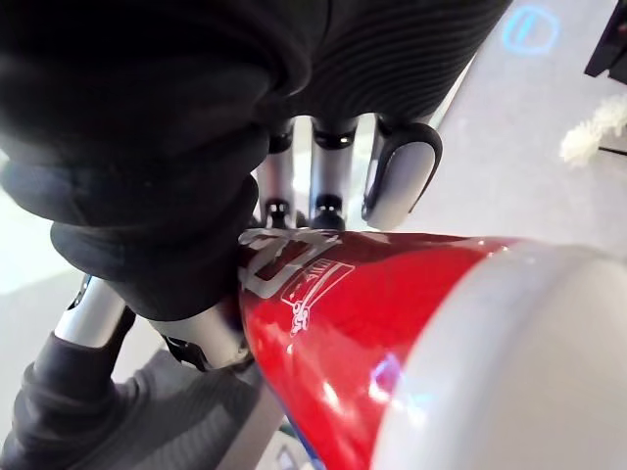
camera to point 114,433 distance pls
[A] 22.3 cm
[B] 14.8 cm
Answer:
B
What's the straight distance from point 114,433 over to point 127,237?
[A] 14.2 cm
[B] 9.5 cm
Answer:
A
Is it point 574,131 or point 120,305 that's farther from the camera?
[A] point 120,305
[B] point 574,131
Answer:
B
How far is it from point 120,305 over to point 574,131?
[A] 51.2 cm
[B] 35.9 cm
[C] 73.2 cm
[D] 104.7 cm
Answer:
A
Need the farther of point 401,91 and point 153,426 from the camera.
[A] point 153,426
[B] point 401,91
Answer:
A
